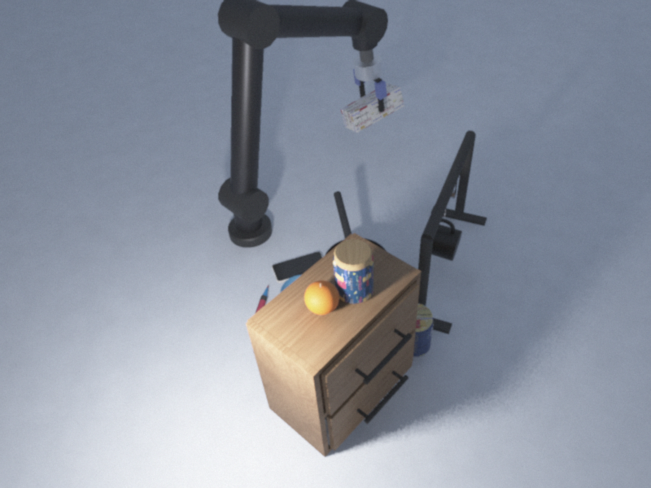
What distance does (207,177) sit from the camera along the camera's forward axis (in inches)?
72.86

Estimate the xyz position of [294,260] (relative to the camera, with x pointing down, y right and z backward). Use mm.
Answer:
(47, -88, -1545)

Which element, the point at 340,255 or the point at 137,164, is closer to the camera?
the point at 340,255

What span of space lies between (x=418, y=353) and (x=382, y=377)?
0.563 ft

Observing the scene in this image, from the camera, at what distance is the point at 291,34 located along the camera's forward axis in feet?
4.441

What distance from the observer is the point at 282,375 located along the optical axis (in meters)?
1.035

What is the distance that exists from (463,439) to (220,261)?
80.7cm

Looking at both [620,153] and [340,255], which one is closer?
[340,255]

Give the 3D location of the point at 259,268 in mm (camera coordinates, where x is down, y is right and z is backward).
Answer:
(70, -186, -1543)

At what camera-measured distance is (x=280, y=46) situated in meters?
2.501

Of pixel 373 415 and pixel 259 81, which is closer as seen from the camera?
pixel 373 415

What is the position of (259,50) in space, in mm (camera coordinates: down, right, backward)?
(-455, -155, -1290)

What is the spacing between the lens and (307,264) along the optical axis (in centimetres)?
153.1

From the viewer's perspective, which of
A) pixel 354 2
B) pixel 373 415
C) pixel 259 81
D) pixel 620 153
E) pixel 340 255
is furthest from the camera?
pixel 620 153

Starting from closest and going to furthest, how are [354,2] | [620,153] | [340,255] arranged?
[340,255] → [354,2] → [620,153]

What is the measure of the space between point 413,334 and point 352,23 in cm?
85.4

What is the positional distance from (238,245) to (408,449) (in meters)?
0.751

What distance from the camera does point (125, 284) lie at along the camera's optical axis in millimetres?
1533

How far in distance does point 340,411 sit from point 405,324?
0.214m

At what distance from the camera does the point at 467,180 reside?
5.005ft

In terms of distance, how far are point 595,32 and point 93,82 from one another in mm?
2193

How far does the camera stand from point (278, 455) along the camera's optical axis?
3.809 ft

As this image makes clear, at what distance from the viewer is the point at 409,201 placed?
1.703m
